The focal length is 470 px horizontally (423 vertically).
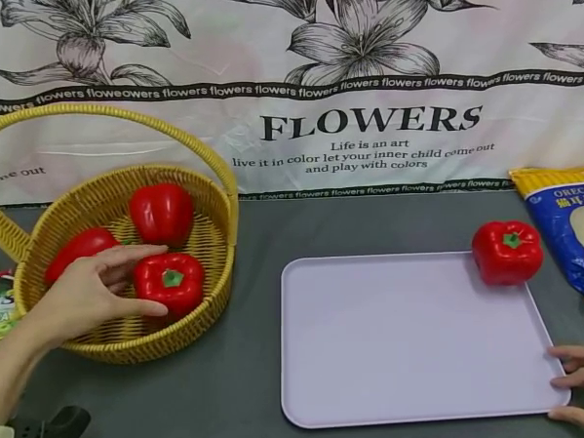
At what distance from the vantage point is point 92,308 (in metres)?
0.46

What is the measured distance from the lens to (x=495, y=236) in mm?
534

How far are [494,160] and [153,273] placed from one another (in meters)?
0.51

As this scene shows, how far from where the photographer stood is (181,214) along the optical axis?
0.62m

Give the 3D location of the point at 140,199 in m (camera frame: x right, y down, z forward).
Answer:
(-0.186, -0.028, 0.604)

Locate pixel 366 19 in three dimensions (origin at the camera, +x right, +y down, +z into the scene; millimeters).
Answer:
(81, -242, 499)

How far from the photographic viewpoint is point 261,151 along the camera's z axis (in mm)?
654

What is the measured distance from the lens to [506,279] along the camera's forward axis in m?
0.54

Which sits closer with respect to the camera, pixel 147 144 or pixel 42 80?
pixel 42 80

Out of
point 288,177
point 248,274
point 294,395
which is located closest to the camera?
point 294,395

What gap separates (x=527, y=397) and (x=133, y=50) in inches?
23.20

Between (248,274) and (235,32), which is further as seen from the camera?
(248,274)

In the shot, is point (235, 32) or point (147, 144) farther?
point (147, 144)

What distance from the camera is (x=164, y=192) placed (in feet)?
2.01

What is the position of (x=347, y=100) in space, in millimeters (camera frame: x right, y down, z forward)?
(72, -170, 601)

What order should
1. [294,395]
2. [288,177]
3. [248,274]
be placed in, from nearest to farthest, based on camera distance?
1. [294,395]
2. [248,274]
3. [288,177]

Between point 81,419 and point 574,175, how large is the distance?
0.69 metres

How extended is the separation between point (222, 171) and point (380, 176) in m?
0.31

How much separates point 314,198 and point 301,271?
6.05 inches

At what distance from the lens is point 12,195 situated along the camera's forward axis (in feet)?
2.24

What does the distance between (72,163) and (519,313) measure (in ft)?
2.00

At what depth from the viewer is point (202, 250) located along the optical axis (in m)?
0.63

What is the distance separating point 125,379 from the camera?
543 millimetres
